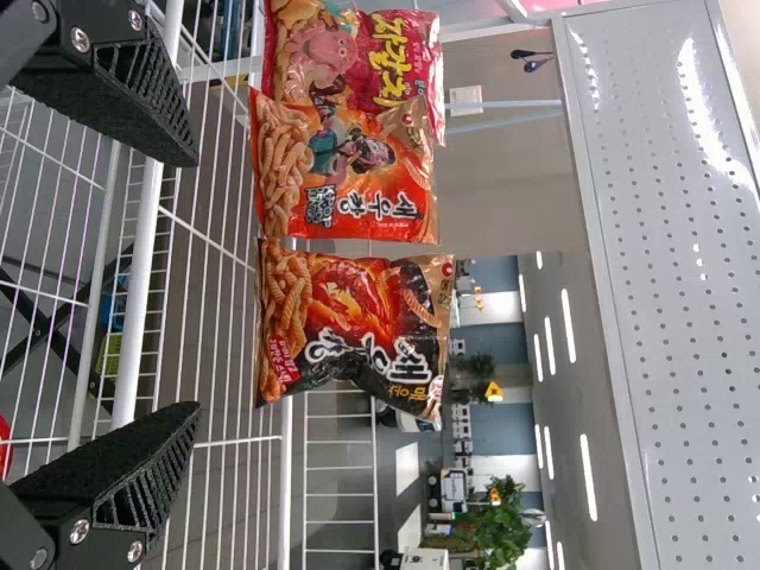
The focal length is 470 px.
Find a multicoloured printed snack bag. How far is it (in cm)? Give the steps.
Position in the image: (368, 62)
Opposite edges: (263, 60), (442, 78)
Apparent size = sqrt((442 - 263)**2 + (78 - 60)**2) = 180 px
Actual size ~ 21.5 cm
Distance from the camera = focal length * actual size / apparent size = 470 * 21.5 / 180 = 56.1 cm
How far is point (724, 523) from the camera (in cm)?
41.3
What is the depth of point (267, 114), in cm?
48.5
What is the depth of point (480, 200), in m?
1.733
